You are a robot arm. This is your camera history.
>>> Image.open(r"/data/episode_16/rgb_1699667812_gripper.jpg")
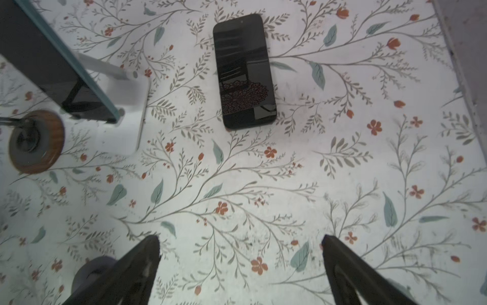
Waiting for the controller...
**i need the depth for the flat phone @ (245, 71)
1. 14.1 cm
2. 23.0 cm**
2

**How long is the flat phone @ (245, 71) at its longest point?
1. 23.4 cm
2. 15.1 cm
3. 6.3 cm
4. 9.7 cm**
2

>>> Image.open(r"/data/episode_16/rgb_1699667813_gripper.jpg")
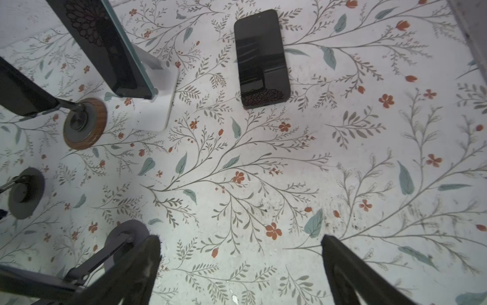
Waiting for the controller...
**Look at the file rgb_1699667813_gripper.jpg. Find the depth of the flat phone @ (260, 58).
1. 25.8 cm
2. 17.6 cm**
1

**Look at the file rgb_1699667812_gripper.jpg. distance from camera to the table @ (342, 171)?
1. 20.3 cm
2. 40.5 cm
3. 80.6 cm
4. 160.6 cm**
1

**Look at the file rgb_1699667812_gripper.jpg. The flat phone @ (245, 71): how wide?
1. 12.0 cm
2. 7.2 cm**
2

